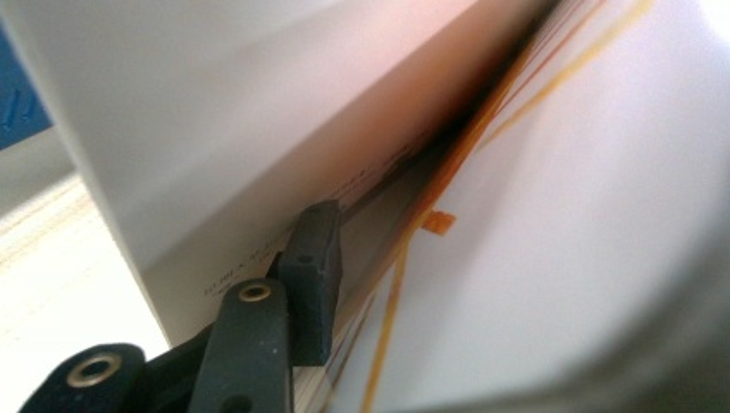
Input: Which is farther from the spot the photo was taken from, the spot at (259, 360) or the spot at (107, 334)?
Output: The spot at (107, 334)
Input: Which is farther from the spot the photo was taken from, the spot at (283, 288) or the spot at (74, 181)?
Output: The spot at (74, 181)
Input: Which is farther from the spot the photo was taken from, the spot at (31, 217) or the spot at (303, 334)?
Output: The spot at (31, 217)
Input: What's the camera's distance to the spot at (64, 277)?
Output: ~12 cm
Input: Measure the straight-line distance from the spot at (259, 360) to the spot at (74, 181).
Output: ~12 cm
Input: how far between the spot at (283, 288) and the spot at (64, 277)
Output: ~9 cm
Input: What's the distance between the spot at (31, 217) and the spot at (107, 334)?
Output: ~5 cm
